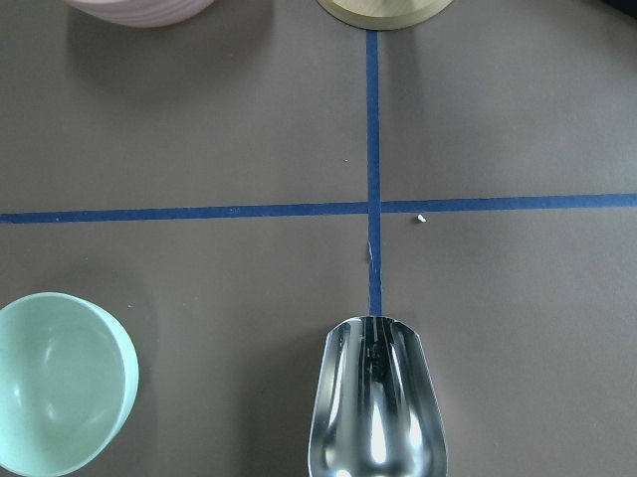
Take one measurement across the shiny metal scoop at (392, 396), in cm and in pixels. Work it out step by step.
Actual size ≈ 8.6 cm
Endpoints: (317, 396), (434, 396)
Size in pixels = 434 − 317 = 117 px
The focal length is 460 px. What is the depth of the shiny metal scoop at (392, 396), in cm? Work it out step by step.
Depth = focal length × actual size ÷ size in pixels = 460 × 8.6 ÷ 117 = 33.8 cm
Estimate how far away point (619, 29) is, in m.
0.375
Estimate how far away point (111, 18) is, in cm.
37.3
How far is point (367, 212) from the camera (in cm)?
38.4
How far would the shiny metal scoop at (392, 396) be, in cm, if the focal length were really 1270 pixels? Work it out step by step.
Depth = focal length × actual size ÷ size in pixels = 1270 × 8.6 ÷ 117 = 93.4 cm
